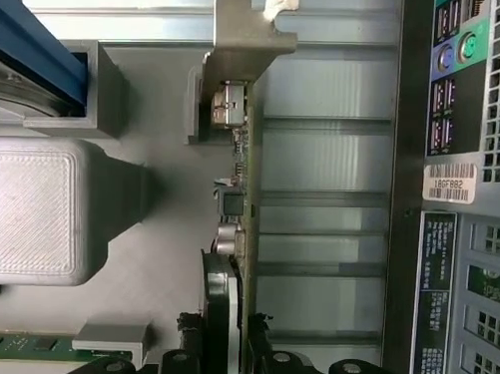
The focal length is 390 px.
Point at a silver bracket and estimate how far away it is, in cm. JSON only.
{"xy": [249, 42], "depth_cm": 9.0}
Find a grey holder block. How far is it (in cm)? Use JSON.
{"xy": [93, 337], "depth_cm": 20.0}
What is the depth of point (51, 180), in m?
0.072
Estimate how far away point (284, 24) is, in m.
0.209
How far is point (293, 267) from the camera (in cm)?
22.0
